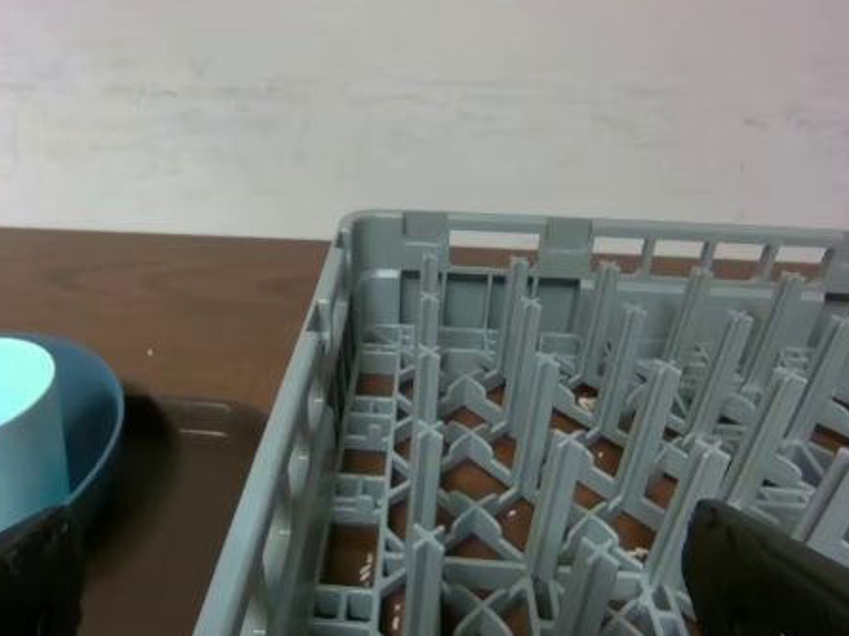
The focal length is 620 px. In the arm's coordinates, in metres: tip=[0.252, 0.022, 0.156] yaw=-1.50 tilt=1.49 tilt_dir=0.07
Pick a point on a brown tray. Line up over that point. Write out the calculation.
Brown tray: pixel (191, 438)
Spot straight below the gripper: below the picture
Error right in the picture ≈ -0.107 m
Error up in the picture ≈ 0.218 m
Picture right, in the arm's axes = (cos(yaw), sin(yaw)) = (cos(-1.50), sin(-1.50)) = (0.071, -0.997)
Picture up, in the arm's axes = (-sin(yaw), cos(yaw)) = (0.997, 0.071)
Move = error right × picture right + error up × picture up = -0.107 × (0.071, -0.997) + 0.218 × (0.997, 0.071) = (0.210, 0.122) m
New position = tip + move = (0.252, 0.022) + (0.210, 0.122) = (0.462, 0.144) m
Length of the move = √(0.210² + 0.122²) = 0.243 m
Already lined up (within 0.02 m)? 0.243 ≥ 0.02, so no
